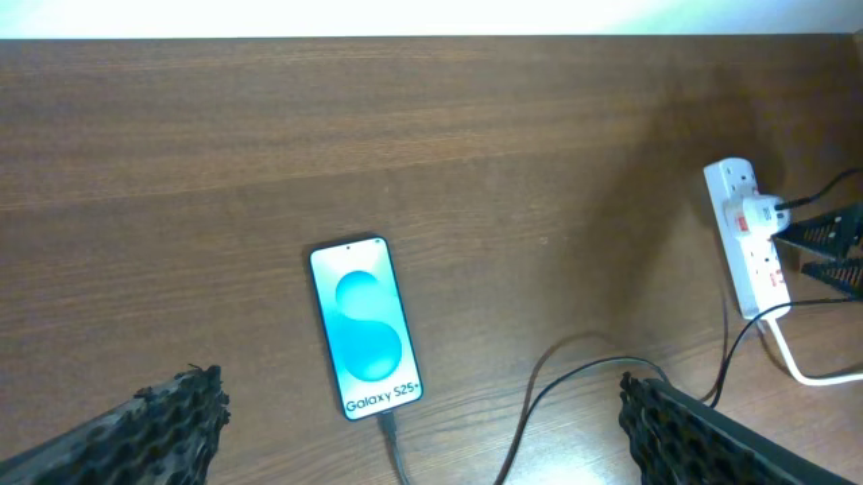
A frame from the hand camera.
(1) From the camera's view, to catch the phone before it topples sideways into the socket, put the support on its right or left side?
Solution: Right.
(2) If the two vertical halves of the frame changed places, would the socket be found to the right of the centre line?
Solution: No.
